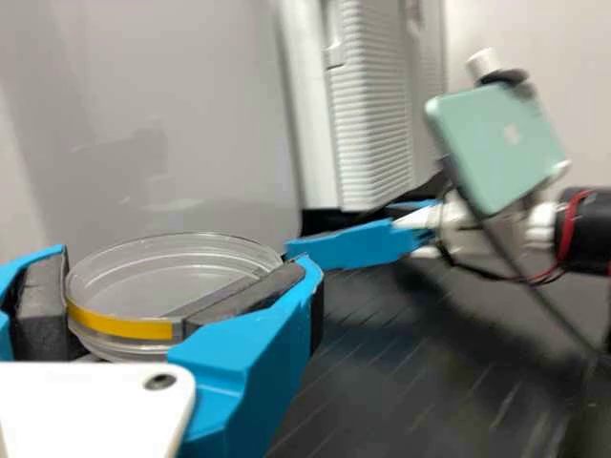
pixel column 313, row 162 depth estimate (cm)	50
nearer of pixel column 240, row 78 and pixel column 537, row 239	pixel column 537, row 239
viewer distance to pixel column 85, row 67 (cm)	29
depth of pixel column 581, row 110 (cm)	63
